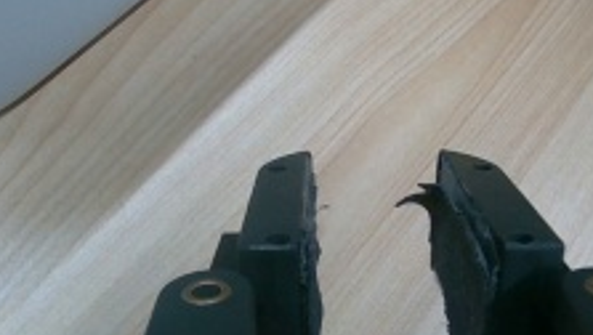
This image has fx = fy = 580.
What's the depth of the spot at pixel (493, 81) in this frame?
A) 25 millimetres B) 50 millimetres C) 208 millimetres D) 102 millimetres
C)
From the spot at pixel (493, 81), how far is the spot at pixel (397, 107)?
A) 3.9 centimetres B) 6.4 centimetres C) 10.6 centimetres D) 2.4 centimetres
A)
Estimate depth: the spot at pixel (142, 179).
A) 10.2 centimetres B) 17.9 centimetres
B)
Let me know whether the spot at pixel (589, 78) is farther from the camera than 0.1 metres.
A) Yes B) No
A)
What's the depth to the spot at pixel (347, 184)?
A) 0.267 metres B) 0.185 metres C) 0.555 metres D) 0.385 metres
B)
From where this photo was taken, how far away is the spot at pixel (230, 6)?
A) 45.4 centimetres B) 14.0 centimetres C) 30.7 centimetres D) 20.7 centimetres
D)
